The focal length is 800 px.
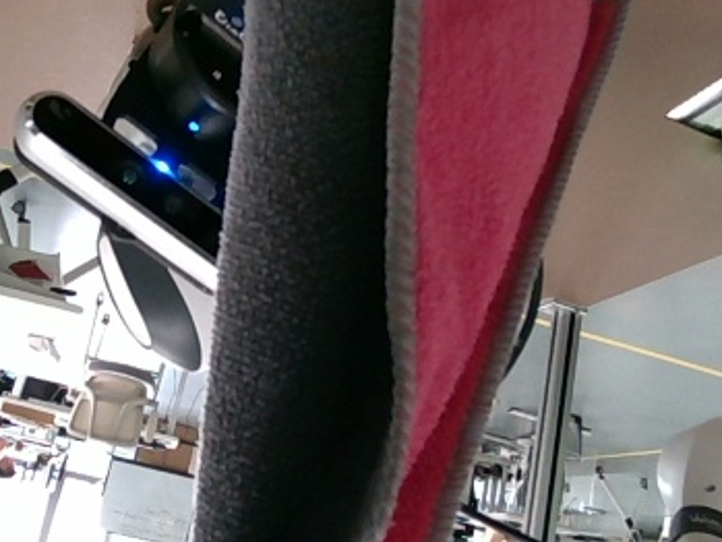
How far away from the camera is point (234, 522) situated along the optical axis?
149 mm

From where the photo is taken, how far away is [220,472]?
0.15m

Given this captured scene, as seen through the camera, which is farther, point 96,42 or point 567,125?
point 96,42

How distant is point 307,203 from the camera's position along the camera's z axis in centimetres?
15.2

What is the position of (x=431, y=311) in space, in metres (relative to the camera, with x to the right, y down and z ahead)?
(0.014, 0.008, 0.160)

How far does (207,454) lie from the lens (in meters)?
0.15

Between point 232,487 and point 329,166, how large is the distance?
2.52 inches

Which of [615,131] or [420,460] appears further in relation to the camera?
[615,131]

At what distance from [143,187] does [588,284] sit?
108.6cm

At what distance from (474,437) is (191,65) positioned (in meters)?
0.22

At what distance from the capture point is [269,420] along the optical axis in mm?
150

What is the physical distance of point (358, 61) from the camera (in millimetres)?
154

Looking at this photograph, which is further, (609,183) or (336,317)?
(609,183)

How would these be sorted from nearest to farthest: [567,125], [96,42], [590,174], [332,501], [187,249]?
1. [332,501]
2. [567,125]
3. [187,249]
4. [96,42]
5. [590,174]

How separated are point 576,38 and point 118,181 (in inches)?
7.14

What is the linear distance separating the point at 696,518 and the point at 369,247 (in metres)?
0.61

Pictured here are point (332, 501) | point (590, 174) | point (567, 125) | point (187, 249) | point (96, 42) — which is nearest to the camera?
point (332, 501)

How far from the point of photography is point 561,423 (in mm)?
1420

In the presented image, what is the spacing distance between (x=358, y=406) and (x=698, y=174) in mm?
870

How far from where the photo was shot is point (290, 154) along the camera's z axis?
15.3 centimetres

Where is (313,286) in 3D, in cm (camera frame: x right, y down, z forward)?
(-0.9, 0.3, 15.2)

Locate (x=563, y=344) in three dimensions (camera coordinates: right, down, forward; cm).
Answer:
(35.5, 13.2, 144.9)

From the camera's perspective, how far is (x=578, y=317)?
145.6cm
